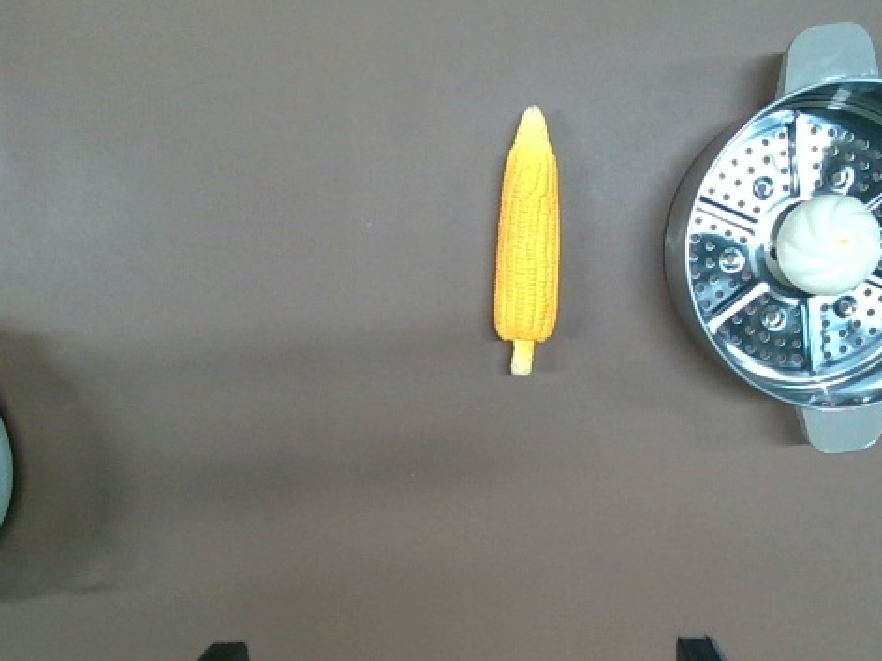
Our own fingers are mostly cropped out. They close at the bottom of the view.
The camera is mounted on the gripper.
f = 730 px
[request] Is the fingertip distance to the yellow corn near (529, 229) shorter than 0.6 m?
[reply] yes
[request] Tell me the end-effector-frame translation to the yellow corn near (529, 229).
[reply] right: 0.026 m, up: 0.134 m and forward: 0.406 m
